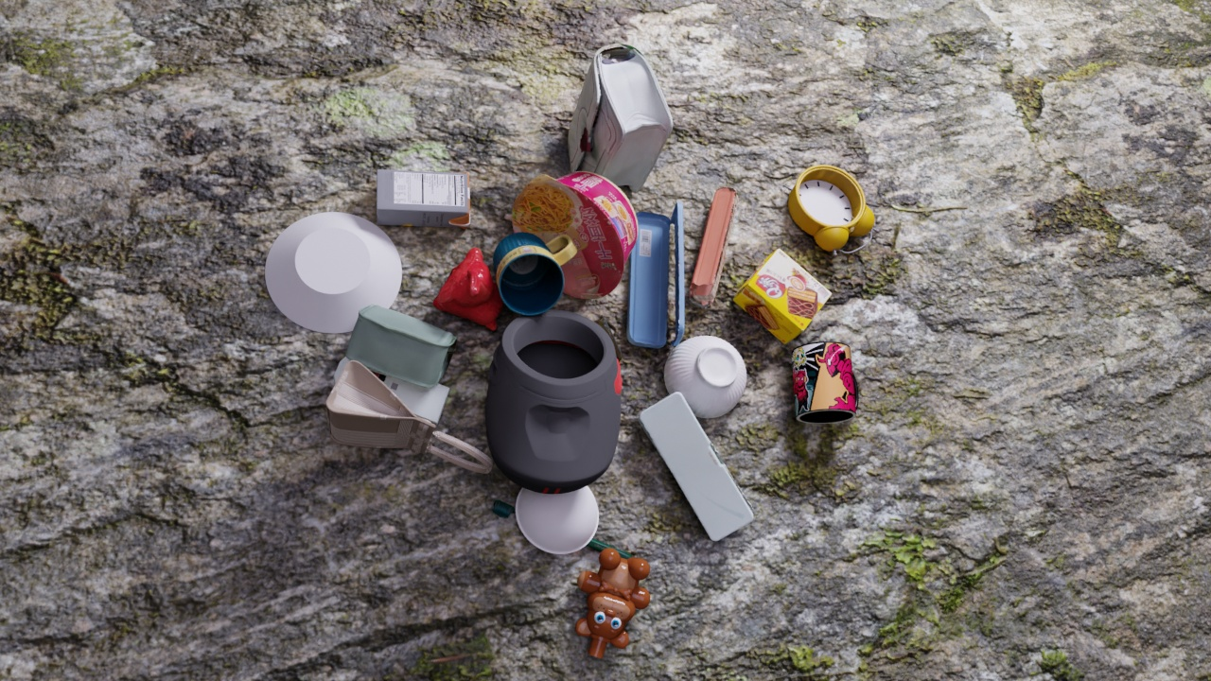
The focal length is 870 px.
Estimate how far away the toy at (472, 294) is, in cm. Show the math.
Endpoints: (479, 248), (454, 315)
True span ≈ 9.3 cm
Apparent span = √((479 − 454)² + (315 − 248)²) = 72 px
Depth = focal length × true span / apparent span = 870 × 9.3 / 72 = 112.4 cm
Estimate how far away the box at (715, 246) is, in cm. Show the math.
Endpoints: (730, 188), (699, 303)
True span ≈ 17.6 cm
Apparent span = √((730 − 699)² + (303 − 188)²) = 119 px
Depth = focal length × true span / apparent span = 870 × 17.6 / 119 = 128.7 cm
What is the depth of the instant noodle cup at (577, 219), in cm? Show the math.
Endpoints: (512, 227), (638, 227)
True span ≈ 17.1 cm
Apparent span = 638 − 512 = 126 px
Depth = focal length × true span / apparent span = 870 × 17.1 / 126 = 118.1 cm
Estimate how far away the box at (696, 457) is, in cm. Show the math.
Endpoints: (658, 401), (735, 531)
True span ≈ 20.1 cm
Apparent span = √((735 − 658)² + (531 − 401)²) = 151 px
Depth = focal length × true span / apparent span = 870 × 20.1 / 151 = 115.8 cm
